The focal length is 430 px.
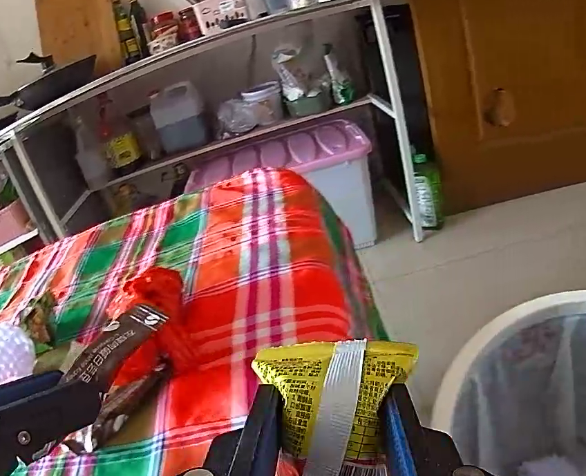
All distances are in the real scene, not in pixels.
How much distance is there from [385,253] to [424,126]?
0.408 meters

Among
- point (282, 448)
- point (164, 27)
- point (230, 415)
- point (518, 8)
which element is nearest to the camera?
point (282, 448)

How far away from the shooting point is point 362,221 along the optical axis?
1.215 metres

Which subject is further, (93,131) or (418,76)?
(93,131)

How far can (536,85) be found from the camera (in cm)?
111.7

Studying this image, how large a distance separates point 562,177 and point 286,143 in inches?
37.44

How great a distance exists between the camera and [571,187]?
1.277 m

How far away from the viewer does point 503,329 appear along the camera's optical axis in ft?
0.880

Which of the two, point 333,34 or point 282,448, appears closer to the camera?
point 282,448

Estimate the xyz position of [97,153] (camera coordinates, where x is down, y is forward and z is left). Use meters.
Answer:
(-0.292, 1.288, 0.644)

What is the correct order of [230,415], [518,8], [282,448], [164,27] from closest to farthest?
1. [282,448]
2. [230,415]
3. [518,8]
4. [164,27]

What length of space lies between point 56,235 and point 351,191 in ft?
2.828

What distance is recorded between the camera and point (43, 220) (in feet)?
3.537

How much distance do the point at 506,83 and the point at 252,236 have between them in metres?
1.095

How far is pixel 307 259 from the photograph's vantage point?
339 millimetres

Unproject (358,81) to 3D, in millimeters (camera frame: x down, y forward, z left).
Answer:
(-522, 1335, -206)

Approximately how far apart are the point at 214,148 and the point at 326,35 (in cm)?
51.8

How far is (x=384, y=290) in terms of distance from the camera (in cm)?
109.9

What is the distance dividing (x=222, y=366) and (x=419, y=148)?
3.772 ft

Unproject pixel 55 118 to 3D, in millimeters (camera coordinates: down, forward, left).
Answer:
(-426, 1248, 805)

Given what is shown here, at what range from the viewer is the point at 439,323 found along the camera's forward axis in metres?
0.943

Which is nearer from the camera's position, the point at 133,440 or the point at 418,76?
the point at 133,440

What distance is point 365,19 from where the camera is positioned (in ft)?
4.191
